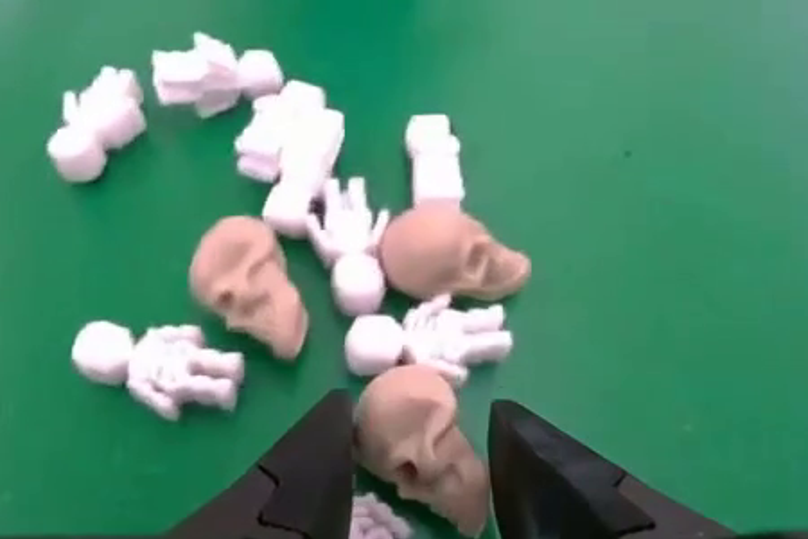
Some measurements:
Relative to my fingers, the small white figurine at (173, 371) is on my left.
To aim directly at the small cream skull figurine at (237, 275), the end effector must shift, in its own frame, up.
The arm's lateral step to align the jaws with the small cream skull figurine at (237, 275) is 3.7 centimetres left.
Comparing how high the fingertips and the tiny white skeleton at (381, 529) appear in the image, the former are higher.
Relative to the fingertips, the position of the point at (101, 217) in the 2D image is higher.
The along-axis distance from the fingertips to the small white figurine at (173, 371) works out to 1.2 centimetres.
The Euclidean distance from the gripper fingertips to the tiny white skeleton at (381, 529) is 2.1 centimetres.
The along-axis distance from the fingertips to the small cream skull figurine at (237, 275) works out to 2.3 centimetres.
